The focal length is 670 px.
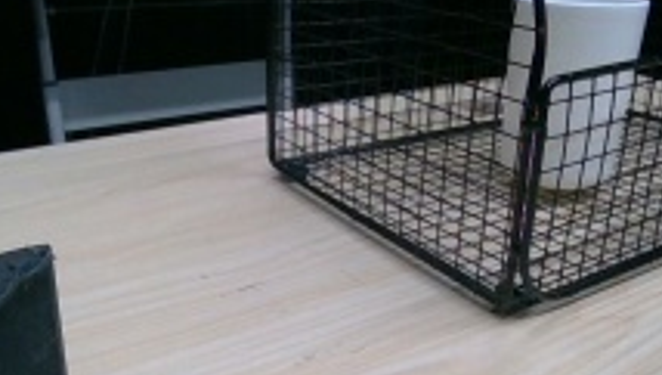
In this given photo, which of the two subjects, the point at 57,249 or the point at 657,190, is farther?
the point at 657,190

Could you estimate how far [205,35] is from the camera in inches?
92.20

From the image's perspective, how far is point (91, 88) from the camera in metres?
1.984

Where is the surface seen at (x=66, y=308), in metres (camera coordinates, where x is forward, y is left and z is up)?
(0.280, 0.112, -0.051)

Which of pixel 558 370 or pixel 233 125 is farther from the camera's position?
pixel 233 125

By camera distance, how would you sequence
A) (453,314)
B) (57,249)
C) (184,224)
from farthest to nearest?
(184,224) → (57,249) → (453,314)

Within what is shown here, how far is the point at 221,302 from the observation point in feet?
0.935

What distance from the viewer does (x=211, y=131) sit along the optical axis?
0.514 m

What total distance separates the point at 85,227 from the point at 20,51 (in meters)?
1.809

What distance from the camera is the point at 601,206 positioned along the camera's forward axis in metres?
0.386

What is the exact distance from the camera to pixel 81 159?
1.465ft

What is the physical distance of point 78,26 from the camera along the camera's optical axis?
6.971 feet

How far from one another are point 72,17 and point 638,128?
194.7 cm

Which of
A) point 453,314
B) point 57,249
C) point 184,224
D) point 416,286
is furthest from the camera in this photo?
point 184,224

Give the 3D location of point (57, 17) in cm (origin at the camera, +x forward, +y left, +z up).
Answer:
(208.6, 84.2, 52.1)

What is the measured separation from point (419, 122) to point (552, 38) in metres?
0.197

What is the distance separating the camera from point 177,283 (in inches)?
11.78

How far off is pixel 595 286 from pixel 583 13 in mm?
140

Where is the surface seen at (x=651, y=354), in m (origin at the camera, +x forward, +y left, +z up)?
(0.253, -0.122, -0.064)

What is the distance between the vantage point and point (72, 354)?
24.9 cm

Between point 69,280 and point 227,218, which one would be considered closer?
point 69,280

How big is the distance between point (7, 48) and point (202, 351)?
1.938 metres

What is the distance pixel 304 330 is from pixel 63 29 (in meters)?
2.087
